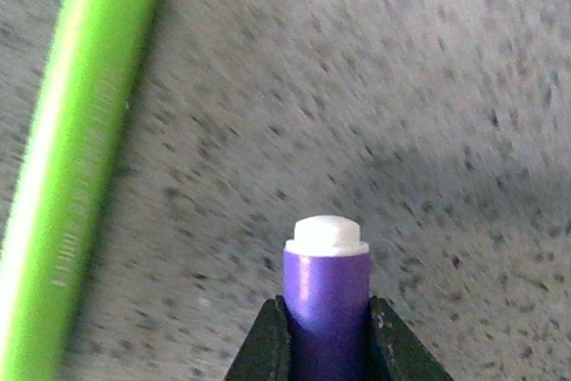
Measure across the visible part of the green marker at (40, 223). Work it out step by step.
True span ≈ 1.7 cm
Opposite edges: (10, 216), (93, 236)
Apparent span = √((93 − 10)² + (236 − 216)²) = 85 px
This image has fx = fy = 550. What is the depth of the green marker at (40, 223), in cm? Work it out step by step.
Depth = focal length × true span / apparent span = 550 × 1.7 / 85 = 11.0 cm
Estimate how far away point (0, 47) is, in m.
0.13
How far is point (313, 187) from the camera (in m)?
0.12
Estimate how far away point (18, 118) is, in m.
0.12
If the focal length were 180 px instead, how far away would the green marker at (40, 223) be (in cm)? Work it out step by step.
Depth = focal length × true span / apparent span = 180 × 1.7 / 85 = 3.6 cm
